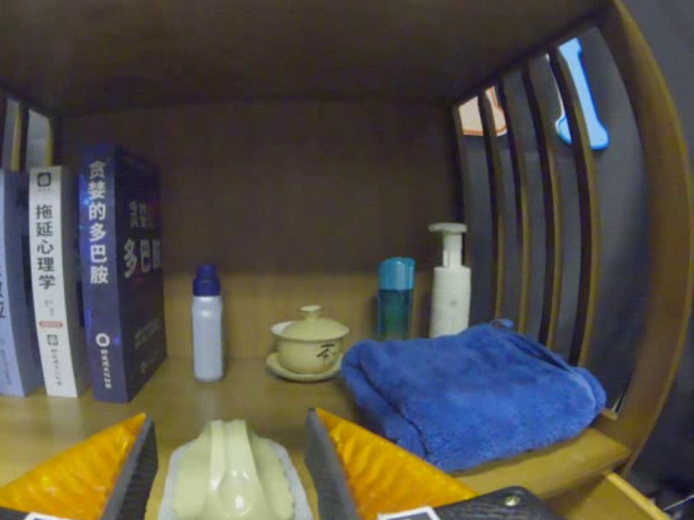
Q1. In this image, which is closer: the point at column 91, row 358 or the scrub brush at pixel column 234, row 499?
[A] the point at column 91, row 358
[B] the scrub brush at pixel column 234, row 499
A1. [B] the scrub brush at pixel column 234, row 499

Q2. In this image, which is closer: the point at column 183, row 181 or the point at column 4, row 320?
[A] the point at column 183, row 181
[B] the point at column 4, row 320
A2. [B] the point at column 4, row 320

Q3. In this image, which is closer: the point at column 539, row 59 or the point at column 495, row 287?
[A] the point at column 539, row 59
[B] the point at column 495, row 287
A3. [A] the point at column 539, row 59

Q4. camera to the point at column 451, row 302 distance pls
[A] 18.1in
[B] 28.5in
A4. [A] 18.1in

Q5. What is the depth value of the point at column 265, row 282?
[A] 10.1in
[B] 5.1in
[C] 20.0in
A5. [C] 20.0in

